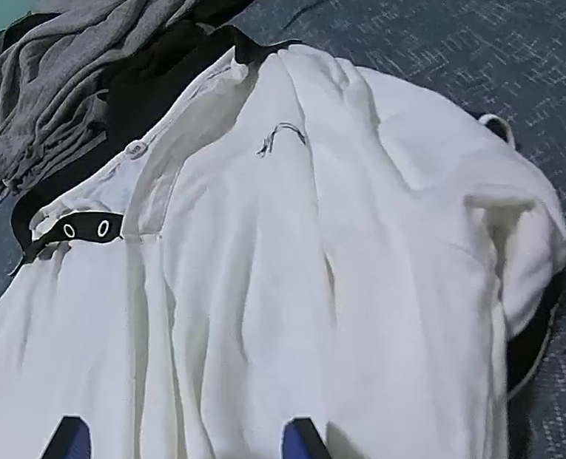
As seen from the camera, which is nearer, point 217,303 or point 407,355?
point 407,355

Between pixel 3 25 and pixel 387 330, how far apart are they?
1069 millimetres

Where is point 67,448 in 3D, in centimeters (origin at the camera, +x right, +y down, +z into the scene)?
(-4.7, 4.8, 8.4)

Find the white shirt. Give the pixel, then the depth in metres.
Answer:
(260, 278), 0.174 metres

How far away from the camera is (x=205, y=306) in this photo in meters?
0.178

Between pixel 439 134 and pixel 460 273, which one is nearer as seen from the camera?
pixel 460 273

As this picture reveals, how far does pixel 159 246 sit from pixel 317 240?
94mm

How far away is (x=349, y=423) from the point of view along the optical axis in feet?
0.355

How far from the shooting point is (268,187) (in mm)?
200

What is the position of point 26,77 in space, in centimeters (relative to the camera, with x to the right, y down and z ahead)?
(-31.2, -21.1, 49.2)

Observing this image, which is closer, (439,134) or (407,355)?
(407,355)

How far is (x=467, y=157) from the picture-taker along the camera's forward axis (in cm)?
12.7

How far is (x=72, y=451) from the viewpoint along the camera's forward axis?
85mm

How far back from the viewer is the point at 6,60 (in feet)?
1.789

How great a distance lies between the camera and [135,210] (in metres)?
0.239

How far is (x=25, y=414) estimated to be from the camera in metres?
0.200

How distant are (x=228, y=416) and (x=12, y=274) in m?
0.309

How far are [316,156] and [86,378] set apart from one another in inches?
5.60
